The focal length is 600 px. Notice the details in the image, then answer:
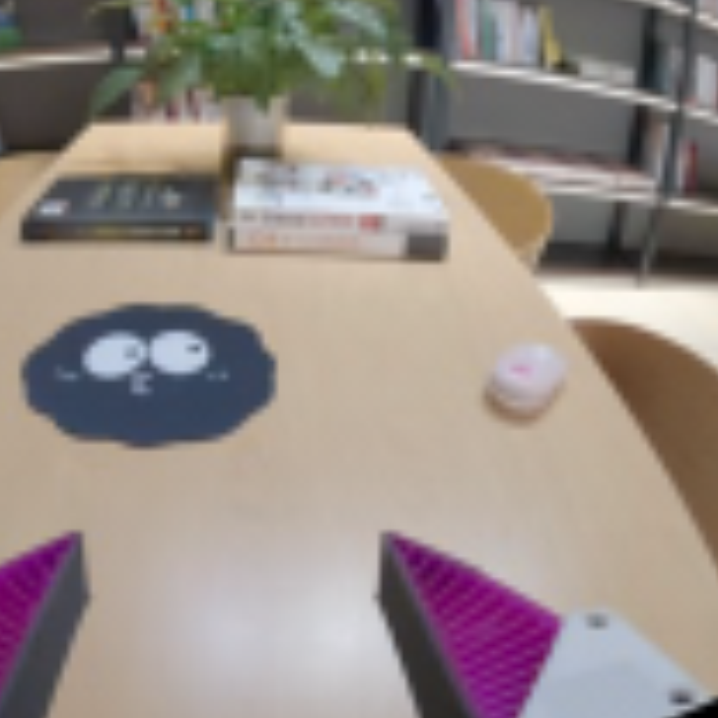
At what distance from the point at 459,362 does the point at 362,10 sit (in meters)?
0.503

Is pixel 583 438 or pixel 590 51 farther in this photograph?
pixel 590 51

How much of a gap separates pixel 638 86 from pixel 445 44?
3.603 feet

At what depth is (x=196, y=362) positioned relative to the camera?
510 millimetres

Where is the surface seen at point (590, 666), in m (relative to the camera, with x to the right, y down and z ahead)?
(0.045, 0.055, 0.093)

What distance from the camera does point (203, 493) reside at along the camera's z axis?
393 mm

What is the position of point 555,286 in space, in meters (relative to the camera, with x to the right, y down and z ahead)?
(0.850, -0.287, 2.468)

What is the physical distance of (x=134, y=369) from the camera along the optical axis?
48.9 cm

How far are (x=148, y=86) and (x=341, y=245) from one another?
1.589 m

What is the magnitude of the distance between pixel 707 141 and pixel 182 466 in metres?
3.114

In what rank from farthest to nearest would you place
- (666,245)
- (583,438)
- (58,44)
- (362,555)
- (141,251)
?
1. (666,245)
2. (58,44)
3. (141,251)
4. (583,438)
5. (362,555)

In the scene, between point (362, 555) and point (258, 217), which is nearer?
point (362, 555)

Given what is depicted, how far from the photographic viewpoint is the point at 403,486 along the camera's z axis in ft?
1.398

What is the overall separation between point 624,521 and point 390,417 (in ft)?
0.690

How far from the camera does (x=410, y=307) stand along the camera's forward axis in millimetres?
635

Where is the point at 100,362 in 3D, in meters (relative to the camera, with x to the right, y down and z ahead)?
(-0.221, 0.005, 0.487)

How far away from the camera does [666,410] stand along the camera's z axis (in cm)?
67.2

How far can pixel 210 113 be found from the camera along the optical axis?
1.998 m

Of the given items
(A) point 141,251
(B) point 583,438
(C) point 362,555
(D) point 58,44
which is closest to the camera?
(C) point 362,555

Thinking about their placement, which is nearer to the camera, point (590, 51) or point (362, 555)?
point (362, 555)

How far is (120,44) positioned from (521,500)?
197.1cm

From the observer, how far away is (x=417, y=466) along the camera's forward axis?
17.55 inches

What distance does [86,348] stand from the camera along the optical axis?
1.647ft
